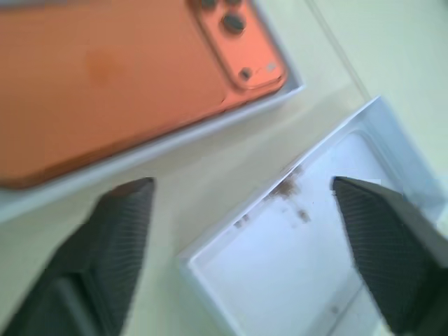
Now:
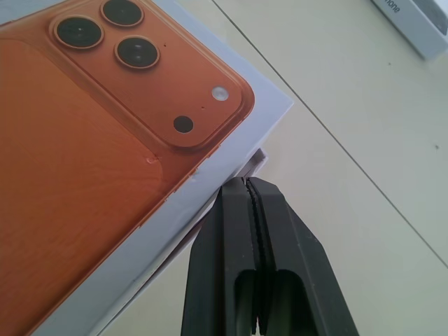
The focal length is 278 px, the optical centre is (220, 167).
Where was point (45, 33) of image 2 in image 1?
out of view
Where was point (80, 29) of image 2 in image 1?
out of view
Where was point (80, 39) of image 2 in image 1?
out of view
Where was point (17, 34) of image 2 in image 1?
out of view
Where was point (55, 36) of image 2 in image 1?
out of view
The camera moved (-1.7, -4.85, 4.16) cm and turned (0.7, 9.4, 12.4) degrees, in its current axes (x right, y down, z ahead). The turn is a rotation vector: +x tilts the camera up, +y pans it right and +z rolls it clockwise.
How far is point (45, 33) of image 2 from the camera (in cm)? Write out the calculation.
Same point in image 1: out of view, so can't triangulate
Depth by eye ≈ 9.5 cm
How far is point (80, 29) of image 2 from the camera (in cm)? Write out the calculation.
Same point in image 1: out of view, so can't triangulate
Depth by eye ≈ 10.0 cm
